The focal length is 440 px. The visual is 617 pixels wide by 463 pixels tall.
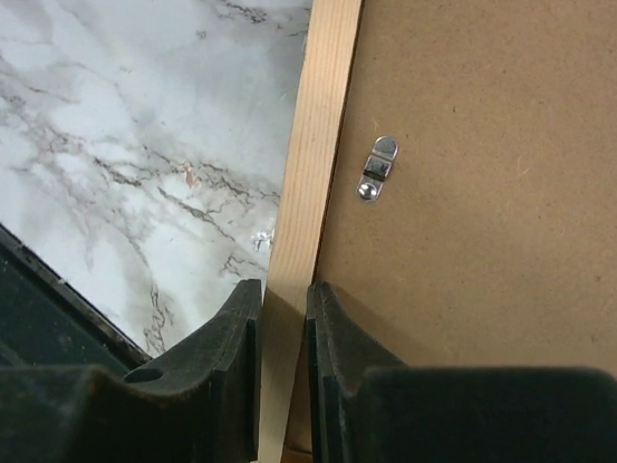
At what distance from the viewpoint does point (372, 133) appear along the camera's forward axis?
0.471ft

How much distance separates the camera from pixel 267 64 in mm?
201

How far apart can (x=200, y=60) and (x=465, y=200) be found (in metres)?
0.141

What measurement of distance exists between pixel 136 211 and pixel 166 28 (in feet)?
0.300

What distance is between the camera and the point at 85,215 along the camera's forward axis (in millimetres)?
232

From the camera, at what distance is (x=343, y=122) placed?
143 mm

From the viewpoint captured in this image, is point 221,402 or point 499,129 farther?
point 499,129

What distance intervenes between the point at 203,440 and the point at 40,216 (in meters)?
0.220

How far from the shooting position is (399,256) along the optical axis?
0.148m

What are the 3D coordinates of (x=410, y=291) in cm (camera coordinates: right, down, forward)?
(3.5, 2.1, 15.0)

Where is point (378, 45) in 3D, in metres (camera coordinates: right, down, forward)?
(0.023, -0.060, 0.140)

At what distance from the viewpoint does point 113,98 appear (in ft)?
0.728

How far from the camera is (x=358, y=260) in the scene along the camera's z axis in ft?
0.489

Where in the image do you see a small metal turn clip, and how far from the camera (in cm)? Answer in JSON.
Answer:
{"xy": [376, 170], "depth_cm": 14.5}

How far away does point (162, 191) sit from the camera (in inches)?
8.63

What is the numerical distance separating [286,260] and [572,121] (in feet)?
0.335

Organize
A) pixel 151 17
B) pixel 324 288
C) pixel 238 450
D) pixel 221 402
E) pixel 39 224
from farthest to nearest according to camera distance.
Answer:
pixel 39 224 > pixel 151 17 > pixel 324 288 > pixel 238 450 > pixel 221 402

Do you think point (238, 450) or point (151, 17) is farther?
point (151, 17)
